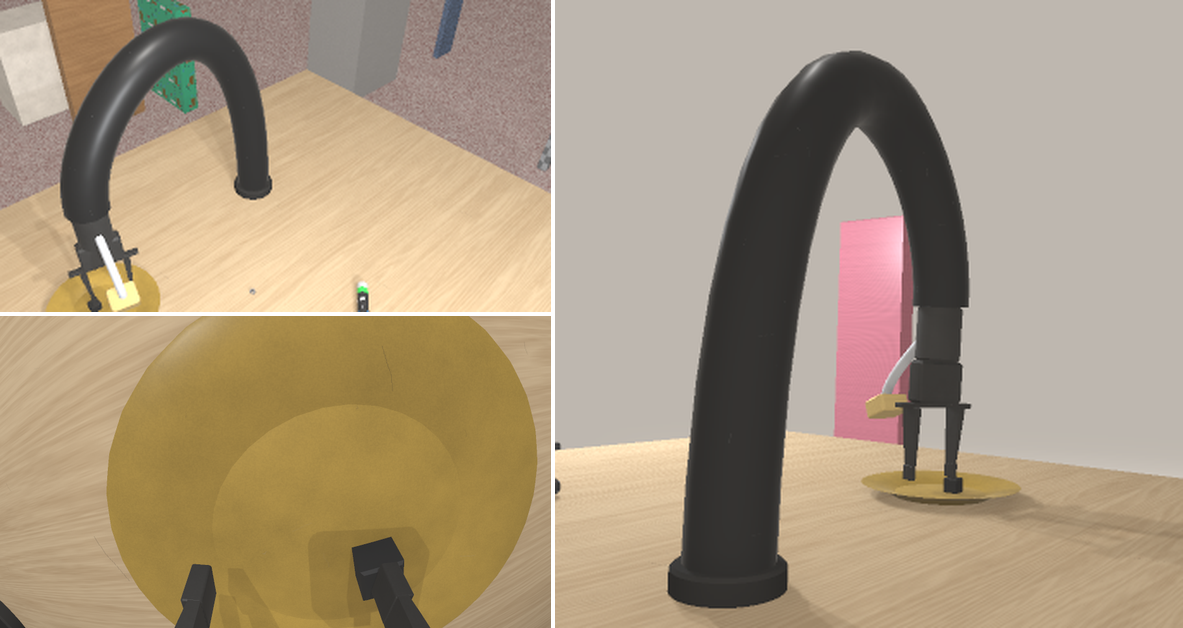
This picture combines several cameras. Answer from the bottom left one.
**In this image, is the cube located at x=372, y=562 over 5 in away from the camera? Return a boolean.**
False

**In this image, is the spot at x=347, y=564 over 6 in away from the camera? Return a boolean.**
False

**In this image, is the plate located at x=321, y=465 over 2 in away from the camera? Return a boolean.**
True

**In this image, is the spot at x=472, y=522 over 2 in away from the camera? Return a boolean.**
True

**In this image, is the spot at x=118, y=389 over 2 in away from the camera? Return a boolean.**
True

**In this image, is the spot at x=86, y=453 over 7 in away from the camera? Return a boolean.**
False

